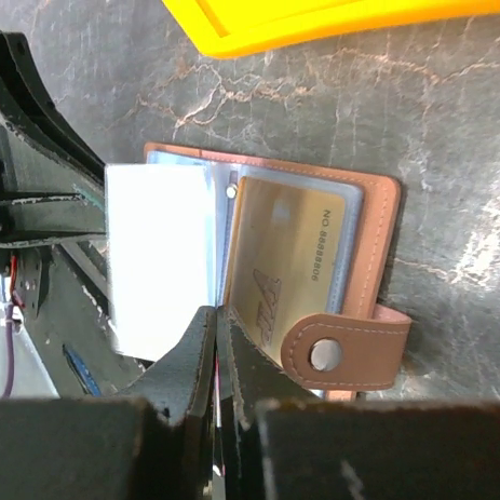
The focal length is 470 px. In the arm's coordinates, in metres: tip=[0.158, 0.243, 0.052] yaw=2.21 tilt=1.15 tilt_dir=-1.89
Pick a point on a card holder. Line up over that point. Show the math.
Card holder: at (367, 329)
Going straight down, the gripper lands at: (297, 304)
Error right in the image ≈ 0.038 m
Error up in the image ≈ -0.002 m
Image right, in the arm's axes = (cos(yaw), sin(yaw)) = (cos(2.21), sin(2.21)) = (-0.597, 0.803)
Image up, in the arm's axes = (-sin(yaw), cos(yaw)) = (-0.803, -0.597)
Move = error right · image right + error up · image up = 0.038 · (-0.597, 0.803) + (-0.002) · (-0.803, -0.597) = (-0.021, 0.032) m
New position = tip + move = (0.158, 0.243) + (-0.021, 0.032) = (0.137, 0.275) m
Length of the move = √((-0.021)² + 0.032²) = 0.038 m
Lined up before moving (within 0.02 m)? 0.038 ≥ 0.02, so no
